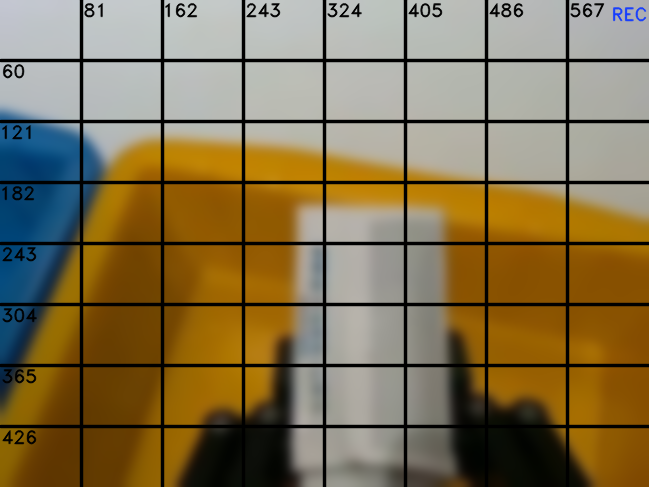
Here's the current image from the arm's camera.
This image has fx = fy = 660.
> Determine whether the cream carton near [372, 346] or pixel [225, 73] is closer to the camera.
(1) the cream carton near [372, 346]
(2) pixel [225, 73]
1
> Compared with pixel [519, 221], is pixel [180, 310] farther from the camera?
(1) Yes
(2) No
1
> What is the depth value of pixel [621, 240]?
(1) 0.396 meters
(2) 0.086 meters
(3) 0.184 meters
3
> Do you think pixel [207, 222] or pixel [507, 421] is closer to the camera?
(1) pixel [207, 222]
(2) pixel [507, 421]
2
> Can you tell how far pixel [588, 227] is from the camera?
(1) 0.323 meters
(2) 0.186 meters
2
